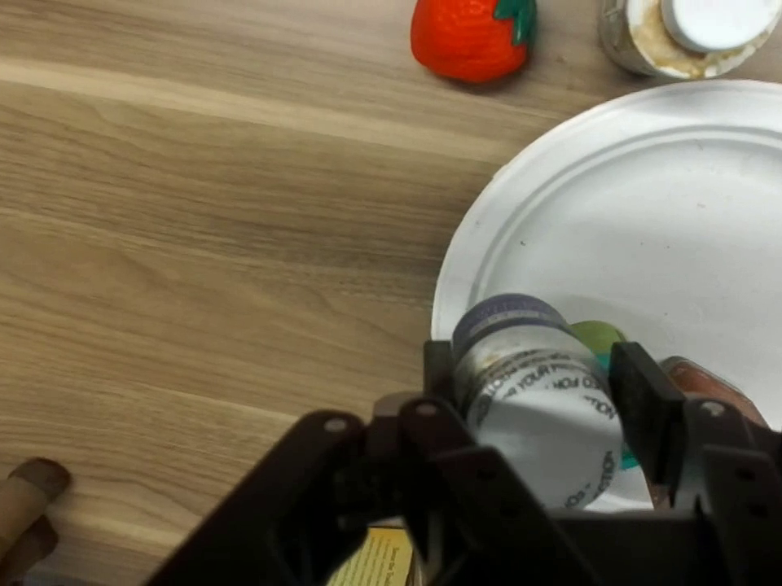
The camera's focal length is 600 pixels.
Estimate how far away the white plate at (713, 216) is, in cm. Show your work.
Physical size ≈ 12.2 cm
Edges: (687, 355), (758, 82)
Apparent size = sqrt((758 - 687)^2 + (355 - 82)^2) = 282 px
Distance from the camera = focal length * physical size / apparent size = 600 * 12.2 / 282 = 26.0 cm
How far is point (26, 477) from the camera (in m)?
0.351
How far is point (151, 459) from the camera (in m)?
0.355
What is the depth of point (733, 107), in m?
0.220
